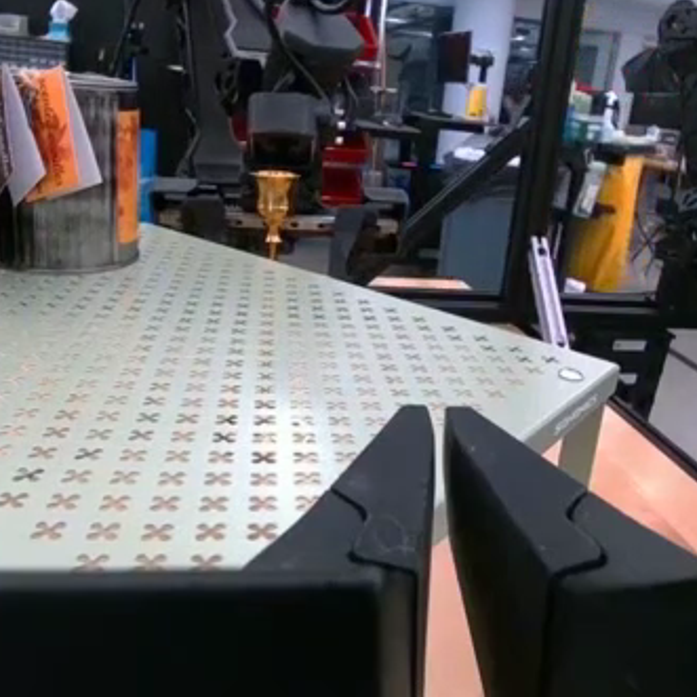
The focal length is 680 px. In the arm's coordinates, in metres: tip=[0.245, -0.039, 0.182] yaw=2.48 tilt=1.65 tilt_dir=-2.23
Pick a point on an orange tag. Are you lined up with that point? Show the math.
Orange tag: at (51, 127)
Going straight down, the gripper lands at: (408, 669)
Offset right in the image ~ -0.156 m
Offset up in the image ~ 0.203 m
Image right, in the arm's axes = (cos(yaw), sin(yaw)) = (cos(2.48), sin(2.48)) = (-0.789, 0.614)
Image up, in the arm's axes = (-sin(yaw), cos(yaw)) = (-0.614, -0.789)
Move = offset right * image right + offset up * image up = -0.156 * (-0.789, 0.614) + 0.203 * (-0.614, -0.789) = (-0.002, -0.256) m
New position = tip + move = (0.245, -0.039) + (-0.002, -0.256) = (0.243, -0.295) m
Length of the move = sqrt((-0.002)**2 + (-0.256)**2) = 0.256 m
Lined up (within 0.02 m)? 0.256 >= 0.02, so no
